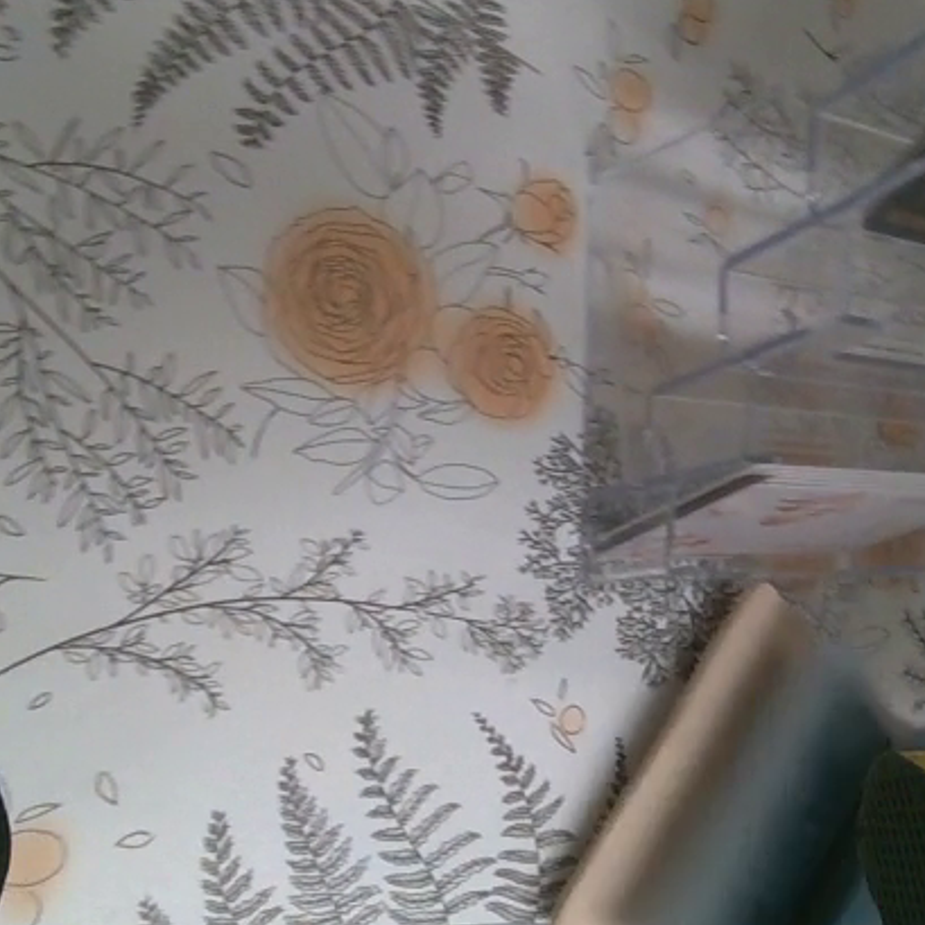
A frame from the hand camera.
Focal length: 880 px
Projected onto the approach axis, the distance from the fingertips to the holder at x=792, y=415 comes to 16.7 centimeters.
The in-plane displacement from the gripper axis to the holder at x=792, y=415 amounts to 10.7 centimeters to the right and 2.3 centimeters down.
